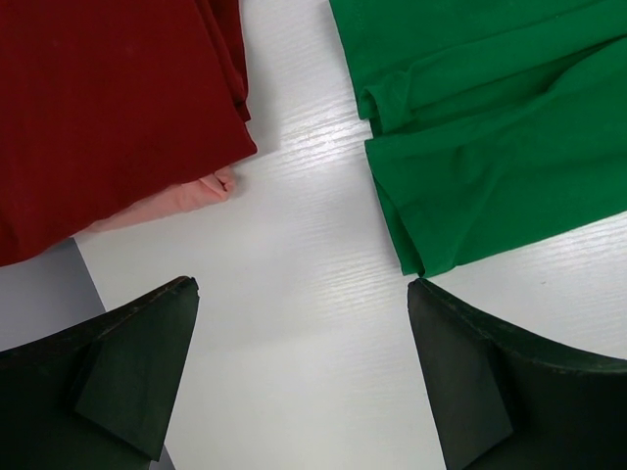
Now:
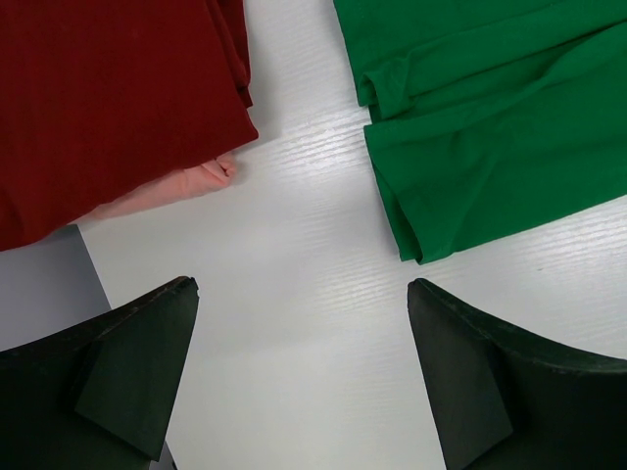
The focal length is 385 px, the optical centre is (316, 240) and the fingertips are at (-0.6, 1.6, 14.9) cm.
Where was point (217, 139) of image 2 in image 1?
[215, 154]
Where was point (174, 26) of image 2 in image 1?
[170, 41]
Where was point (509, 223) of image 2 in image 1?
[513, 237]
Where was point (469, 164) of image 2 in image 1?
[472, 179]
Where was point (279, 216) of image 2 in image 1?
[279, 228]
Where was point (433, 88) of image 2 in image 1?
[435, 101]
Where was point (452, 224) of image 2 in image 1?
[454, 239]
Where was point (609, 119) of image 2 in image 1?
[614, 134]
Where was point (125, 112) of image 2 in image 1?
[121, 128]
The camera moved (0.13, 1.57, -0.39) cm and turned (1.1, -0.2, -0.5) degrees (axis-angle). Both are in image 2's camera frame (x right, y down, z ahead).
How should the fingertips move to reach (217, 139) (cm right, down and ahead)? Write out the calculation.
Match in image 1: (215, 154)
Lens distortion: small
With the camera's turn undone = (215, 154) rotated by (-1.1, 0.2, 0.5) degrees = (218, 161)
Disparity in y = 161 − 139 = 22 px
Pixels from centre = 161 − 240 = -79 px
Depth = (focal length × move down − pixels from centre × move ahead) / disparity = (385 × 1.57 − (-79) × (-0.39)) / 22 = (604.45 − 30.81) / 22 = 573.64 / 22 = 26.1 cm
Right of the camera = (x − centre x) × depth / focal length = (217 − 316) × 26.1 / 385 = -6.7 cm
Down from the camera = (y − centre y) × depth / focal length = (139 − 240) × 26.1 / 385 = -6.8 cm
From the fingertips = (right, down, depth) − fingertips = (-6.7, -6.8, 26.1) − (-0.6, 1.6, 14.9) = (-6.1, -8.4, 11.2) cm
Between the fingers? no
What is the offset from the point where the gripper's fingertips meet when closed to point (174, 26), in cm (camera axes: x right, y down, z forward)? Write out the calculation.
Match in image 1: (170, 41)
Lens distortion: small
With the camera's turn undone = (170, 41) rotated by (-1.1, 0.2, 0.5) degrees = (175, 49)
Disparity in y = 49 − 26 = 23 px
Pixels from centre = 49 − 240 = -191 px
Depth = (focal length × move down − pixels from centre × move ahead) / disparity = (385 × 1.57 − (-191) × (-0.39)) / 23 = (604.45 − 74.49) / 23 = 529.96 / 23 = 23.0 cm
Right of the camera ≈ -8.6 cm
Down from the camera ≈ -13.0 cm
From the fingertips = (right, down, depth) − fingertips = (-8.6, -13.0, 23.0) − (-0.6, 1.6, 14.9) = (-8.0, -14.6, 8.1) cm
Between the fingers? no
